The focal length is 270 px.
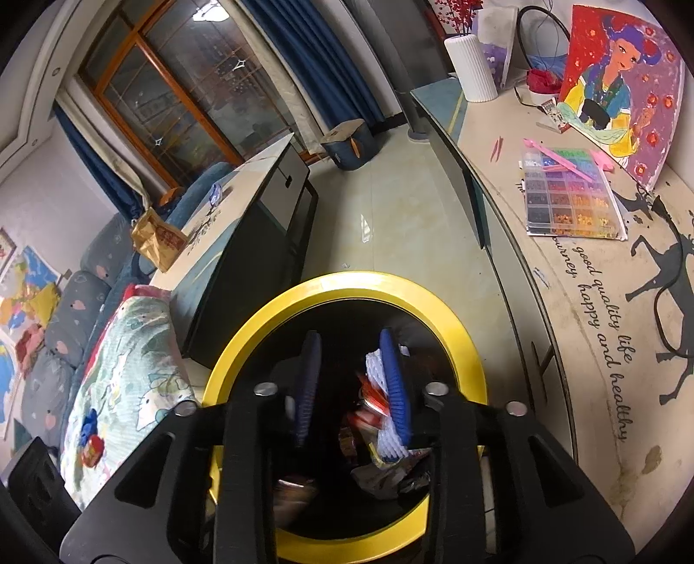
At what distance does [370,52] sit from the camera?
1.299 m

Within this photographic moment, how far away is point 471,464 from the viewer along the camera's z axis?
1.91 inches

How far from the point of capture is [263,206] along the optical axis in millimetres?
985

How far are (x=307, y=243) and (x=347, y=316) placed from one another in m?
1.060

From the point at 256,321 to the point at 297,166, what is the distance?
127.1cm

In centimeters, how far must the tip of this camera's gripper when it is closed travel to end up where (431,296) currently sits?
10.1

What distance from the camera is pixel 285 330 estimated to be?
0.291 meters

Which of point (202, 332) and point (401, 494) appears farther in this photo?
point (202, 332)

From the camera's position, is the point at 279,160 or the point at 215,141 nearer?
the point at 279,160

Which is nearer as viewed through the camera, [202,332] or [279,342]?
[279,342]

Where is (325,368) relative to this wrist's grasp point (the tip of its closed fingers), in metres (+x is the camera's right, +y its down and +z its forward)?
(-0.029, 0.087, 0.213)

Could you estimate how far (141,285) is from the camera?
0.618 m

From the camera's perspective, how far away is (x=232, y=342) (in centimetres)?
27.5

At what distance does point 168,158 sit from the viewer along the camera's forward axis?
2.089 metres

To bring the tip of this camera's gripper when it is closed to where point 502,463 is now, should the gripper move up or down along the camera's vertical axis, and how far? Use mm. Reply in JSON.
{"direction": "down", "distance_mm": 17}

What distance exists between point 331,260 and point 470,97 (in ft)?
2.708

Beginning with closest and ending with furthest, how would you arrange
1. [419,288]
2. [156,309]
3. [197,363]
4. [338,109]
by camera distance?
[419,288] → [156,309] → [197,363] → [338,109]

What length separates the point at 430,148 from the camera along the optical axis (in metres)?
1.335

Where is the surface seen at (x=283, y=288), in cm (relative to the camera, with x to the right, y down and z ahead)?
(-24.5, 4.8, 100.8)

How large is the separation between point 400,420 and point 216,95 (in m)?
2.551

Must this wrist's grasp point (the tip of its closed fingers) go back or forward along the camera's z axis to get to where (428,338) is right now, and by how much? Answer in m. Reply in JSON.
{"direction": "forward", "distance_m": 0.090}

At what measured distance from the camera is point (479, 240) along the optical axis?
601 mm

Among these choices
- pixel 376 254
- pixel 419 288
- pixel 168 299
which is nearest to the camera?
pixel 419 288

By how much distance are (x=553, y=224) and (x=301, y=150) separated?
1.968 meters

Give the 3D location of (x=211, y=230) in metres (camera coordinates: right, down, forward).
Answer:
(-0.520, -0.177, 0.925)

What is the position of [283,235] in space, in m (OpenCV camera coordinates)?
(-0.267, -0.171, 1.091)

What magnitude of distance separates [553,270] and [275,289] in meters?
0.880
